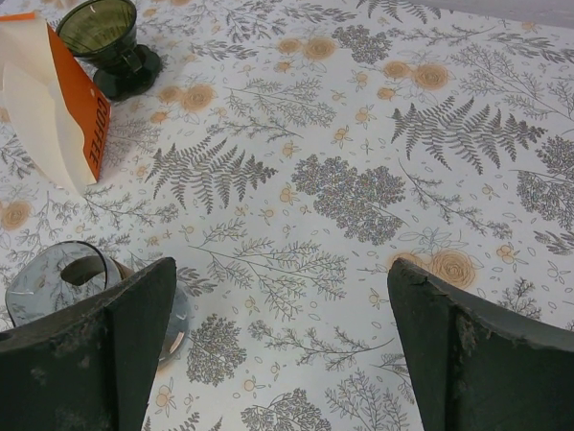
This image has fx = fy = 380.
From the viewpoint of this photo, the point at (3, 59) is 0.40 metres away.
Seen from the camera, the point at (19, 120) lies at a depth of 0.39 metres.
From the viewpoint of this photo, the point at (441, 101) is 0.43 metres away.
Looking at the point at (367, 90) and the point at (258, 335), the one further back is the point at (367, 90).
